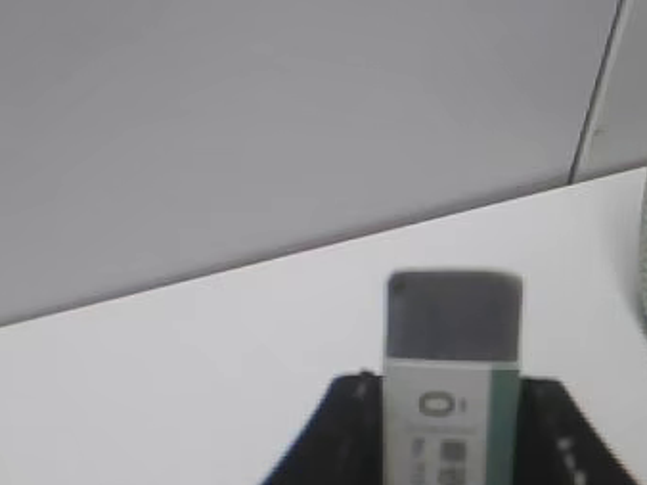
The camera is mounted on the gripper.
**Question:** how far away is the point at column 378, row 242 from the camera in this shot
Round it.
**Answer:** 37 centimeters

**Question:** I'm trying to figure out if the point at column 10, row 73 or the point at column 594, row 221 is closer to the camera. Which?
**Answer:** The point at column 10, row 73

**Question:** What depth would a depth sensor at the camera report for the point at column 307, row 169? Round it.
**Answer:** 34 centimeters

**Question:** Along the viewing direction, how far away is the point at column 190, row 181? Round it.
**Answer:** 32 centimeters

**Question:** Less than 10 centimeters from the camera: is that where the point at column 50, row 75 is? (Y/N)
**Answer:** N

**Question:** Can you tell how far the point at column 0, row 229 is from the camera? Round it.
**Answer:** 31 centimeters

